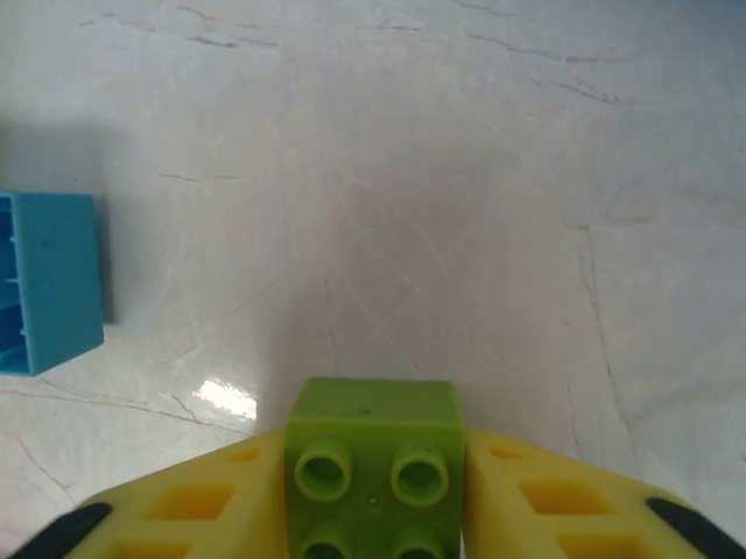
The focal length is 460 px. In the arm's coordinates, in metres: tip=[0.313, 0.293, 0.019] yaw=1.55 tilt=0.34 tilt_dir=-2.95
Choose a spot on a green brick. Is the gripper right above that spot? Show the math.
Green brick: pixel (374, 447)
Where the gripper would land: (374, 453)
Error right in the picture ~ 0.001 m
Error up in the picture ~ 0.008 m
Picture right, in the arm's axes = (cos(yaw), sin(yaw)) = (cos(1.55), sin(1.55)) = (0.021, 1.000)
Picture up, in the arm's axes = (-sin(yaw), cos(yaw)) = (-1.000, 0.021)
Move = error right * picture right + error up * picture up = 0.001 * (0.021, 1.000) + 0.008 * (-1.000, 0.021) = (-0.008, 0.001) m
Target = tip + move = (0.313, 0.293) + (-0.008, 0.001) = (0.305, 0.294) m
Distance to move = sqrt((-0.008)**2 + 0.001**2) = 0.008 m
Lined up (within 0.02 m)? 0.008 < 0.02, so yes
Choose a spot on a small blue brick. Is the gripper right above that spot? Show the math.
Small blue brick: pixel (50, 278)
Where the gripper would land: (374, 453)
Error right in the picture ~ -0.058 m
Error up in the picture ~ 0.038 m
Picture right, in the arm's axes = (cos(yaw), sin(yaw)) = (cos(1.55), sin(1.55)) = (0.021, 1.000)
Picture up, in the arm's axes = (-sin(yaw), cos(yaw)) = (-1.000, 0.021)
Move = error right * picture right + error up * picture up = -0.058 * (0.021, 1.000) + 0.038 * (-1.000, 0.021) = (-0.039, -0.057) m
Target = tip + move = (0.313, 0.293) + (-0.039, -0.057) = (0.274, 0.236) m
Distance to move = sqrt((-0.039)**2 + (-0.057)**2) = 0.069 m
Lined up (within 0.02 m)? 0.069 >= 0.02, so no
